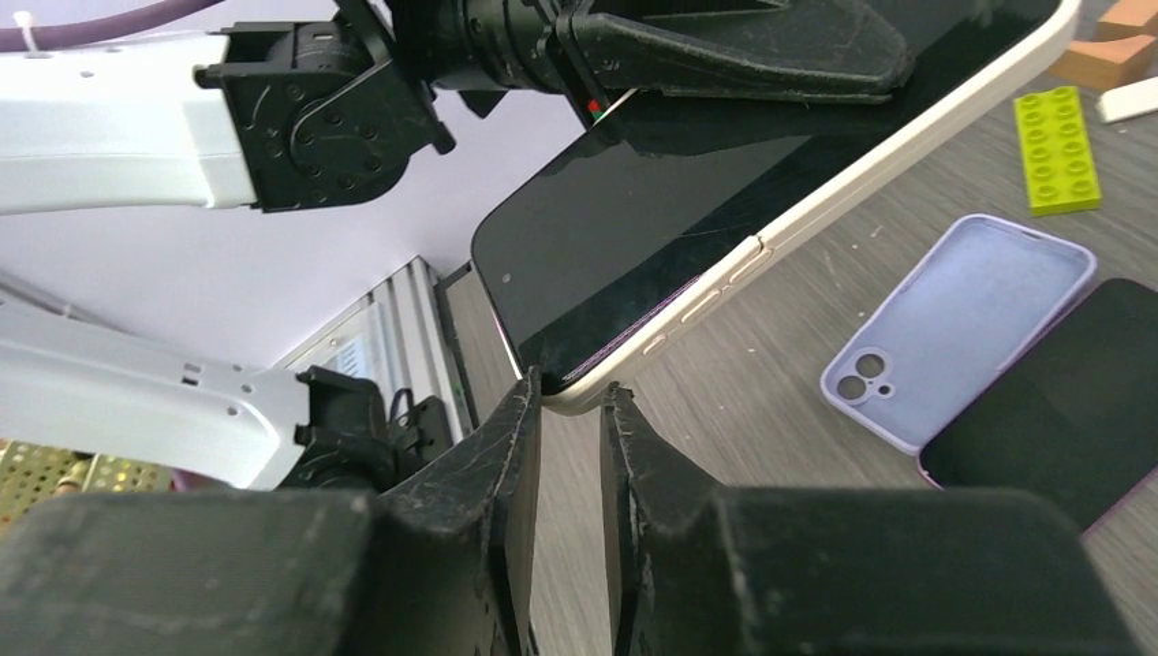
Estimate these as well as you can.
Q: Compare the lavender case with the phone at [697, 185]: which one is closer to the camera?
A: phone
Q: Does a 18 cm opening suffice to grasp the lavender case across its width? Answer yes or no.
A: Yes.
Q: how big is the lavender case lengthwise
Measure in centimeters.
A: 15.1
